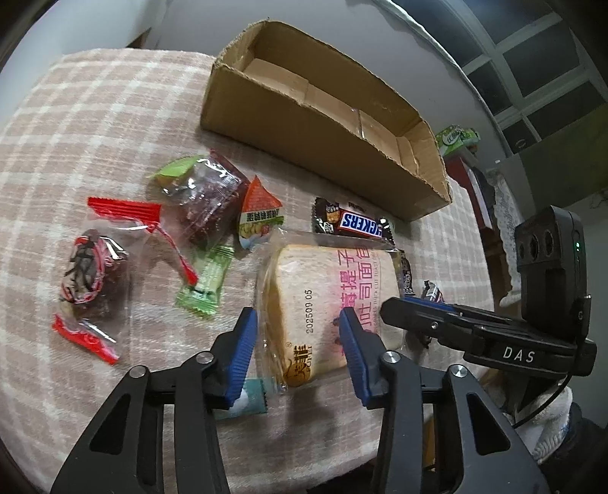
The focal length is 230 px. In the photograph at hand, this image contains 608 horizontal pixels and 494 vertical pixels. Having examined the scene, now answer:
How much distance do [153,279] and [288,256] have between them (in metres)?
0.081

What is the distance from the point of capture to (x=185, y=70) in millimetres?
165

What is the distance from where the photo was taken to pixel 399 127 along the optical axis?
29.3 cm

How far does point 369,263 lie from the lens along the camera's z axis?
147mm

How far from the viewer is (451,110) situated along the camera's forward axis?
2.089 feet

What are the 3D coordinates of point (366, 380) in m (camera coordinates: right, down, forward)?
(0.023, 0.044, 0.069)

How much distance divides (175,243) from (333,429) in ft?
0.569

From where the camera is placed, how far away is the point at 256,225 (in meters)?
0.141

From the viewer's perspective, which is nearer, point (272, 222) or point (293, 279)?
point (293, 279)

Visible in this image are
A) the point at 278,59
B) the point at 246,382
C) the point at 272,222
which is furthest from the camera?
the point at 278,59

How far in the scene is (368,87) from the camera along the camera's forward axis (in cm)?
24.6

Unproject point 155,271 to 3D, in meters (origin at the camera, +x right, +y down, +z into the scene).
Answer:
(-0.085, 0.011, 0.119)

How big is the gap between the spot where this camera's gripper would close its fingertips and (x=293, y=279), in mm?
23

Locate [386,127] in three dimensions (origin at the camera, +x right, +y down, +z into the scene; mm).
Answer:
(129, -187, 296)

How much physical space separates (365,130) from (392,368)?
281 mm

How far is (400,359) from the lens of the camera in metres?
0.074

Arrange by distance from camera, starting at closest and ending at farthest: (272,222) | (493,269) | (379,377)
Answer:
(379,377), (272,222), (493,269)

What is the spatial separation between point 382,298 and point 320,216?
8.0cm

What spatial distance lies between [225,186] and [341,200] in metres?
0.118

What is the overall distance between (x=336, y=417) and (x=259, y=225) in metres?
0.154

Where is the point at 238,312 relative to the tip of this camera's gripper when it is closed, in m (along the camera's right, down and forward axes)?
(-0.037, 0.002, 0.007)

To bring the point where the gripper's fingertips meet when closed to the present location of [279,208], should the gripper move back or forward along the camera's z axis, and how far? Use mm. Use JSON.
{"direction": "forward", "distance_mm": 26}

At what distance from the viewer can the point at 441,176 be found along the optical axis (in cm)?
23.1

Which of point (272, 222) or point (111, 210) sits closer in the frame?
point (111, 210)

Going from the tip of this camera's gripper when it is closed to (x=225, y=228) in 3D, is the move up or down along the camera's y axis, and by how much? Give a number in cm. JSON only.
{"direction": "up", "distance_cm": 4.9}

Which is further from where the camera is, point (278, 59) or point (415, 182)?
point (278, 59)

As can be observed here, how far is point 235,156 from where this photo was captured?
0.169 metres
